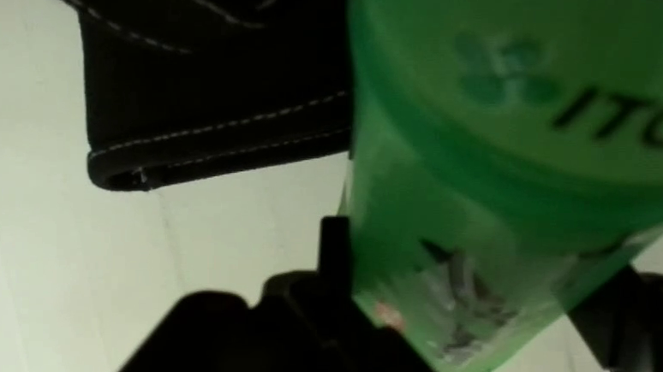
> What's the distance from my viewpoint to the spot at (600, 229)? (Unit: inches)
3.3
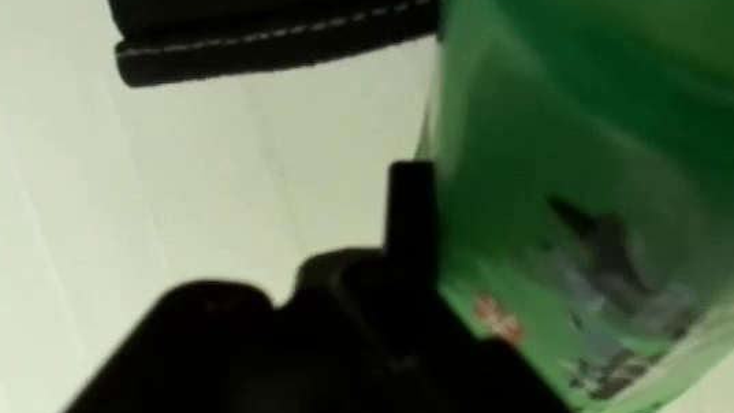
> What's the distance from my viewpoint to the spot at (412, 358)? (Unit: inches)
4.0
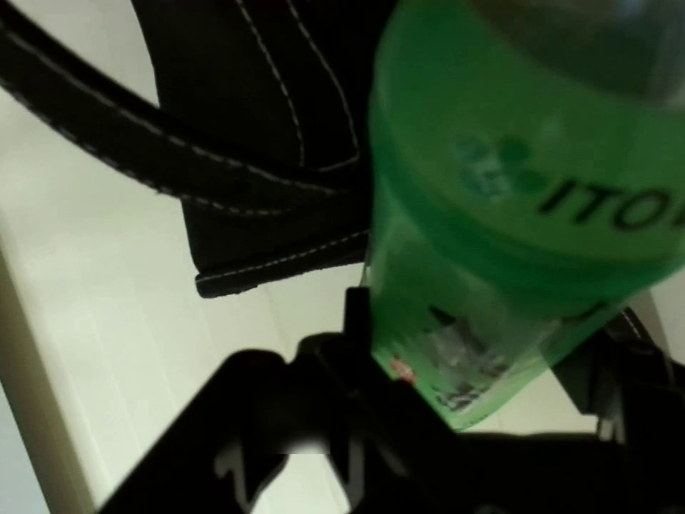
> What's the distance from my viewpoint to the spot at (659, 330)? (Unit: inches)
12.0
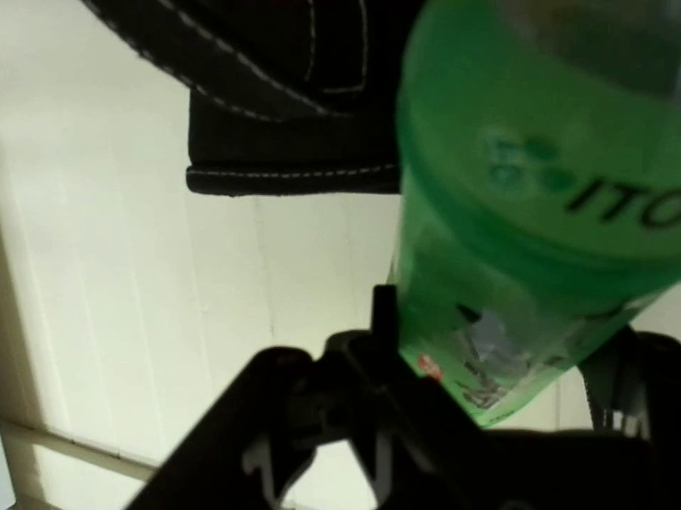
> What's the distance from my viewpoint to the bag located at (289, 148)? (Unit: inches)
7.9
